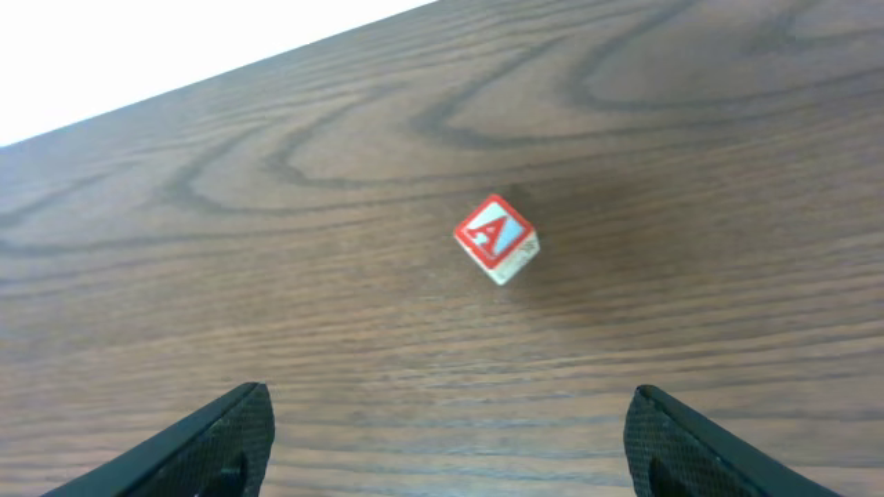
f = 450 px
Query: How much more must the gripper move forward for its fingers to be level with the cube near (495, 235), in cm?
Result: Still 13.1 centimeters.
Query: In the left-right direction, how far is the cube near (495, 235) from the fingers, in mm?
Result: About 25 millimeters to the right.
